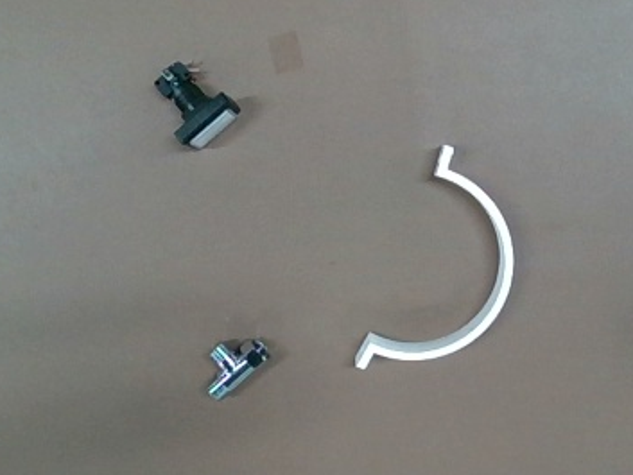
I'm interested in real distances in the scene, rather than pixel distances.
line length the spot at pixel column 442, row 352 to the spot at pixel column 147, row 348 ... 24.6 cm
depth to the spot at pixel column 488, row 457 ... 58.5 cm
the spot at pixel column 81, row 314 z distance from camera ... 59.3 cm
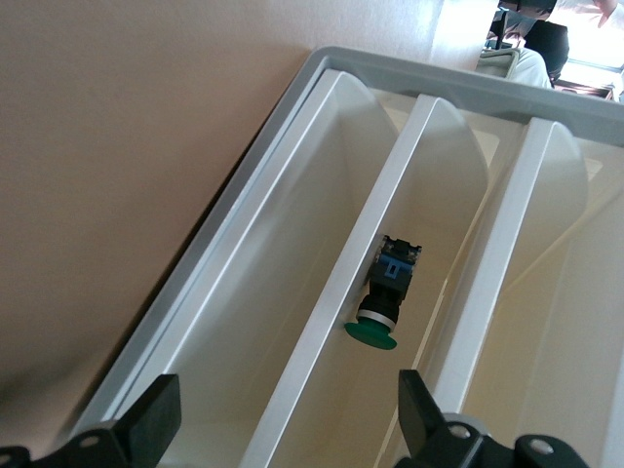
line length the spot at pixel column 288, row 436 to the spot at pixel column 507, row 178 ... 17.7 cm
depth to the spot at pixel column 277, row 111 ... 23.4 cm
the spot at pixel column 160, row 269 z distance from camera ... 20.1 cm
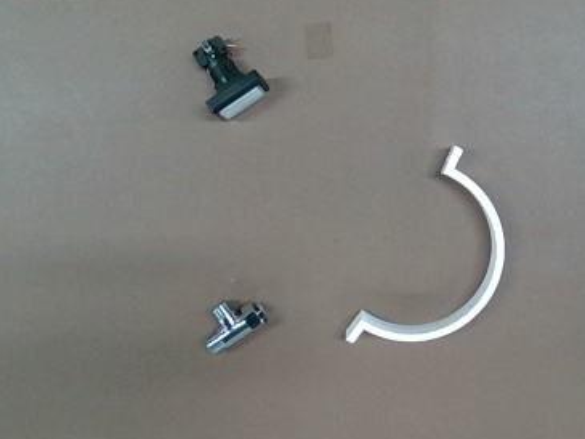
line length the spot at pixel column 407, row 181 to the spot at pixel column 8, row 418 ... 43.7 cm
depth to the spot at pixel column 340, row 122 ... 54.1 cm
the spot at pixel column 68, row 47 z distance from camera ... 56.1 cm
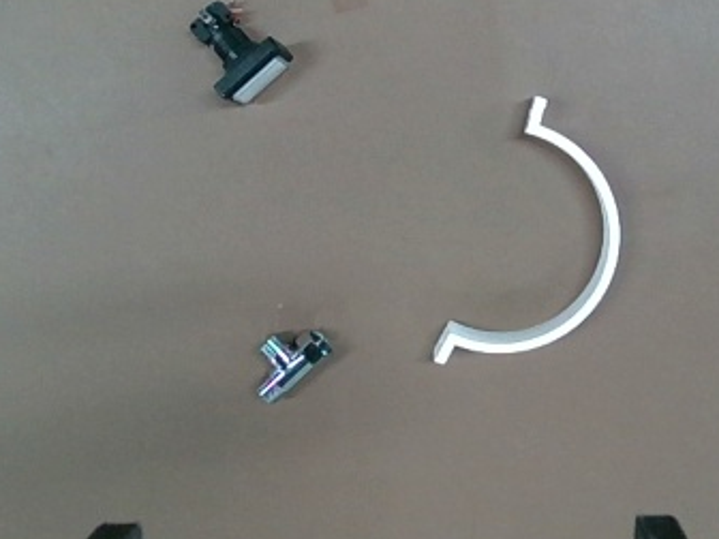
line length the spot at pixel column 602, row 407 to the spot at pixel column 219, row 368 ... 27.4 cm
depth to the spot at pixel column 266, row 99 ... 56.9 cm
the spot at pixel column 602, row 407 z distance from camera ... 58.4 cm
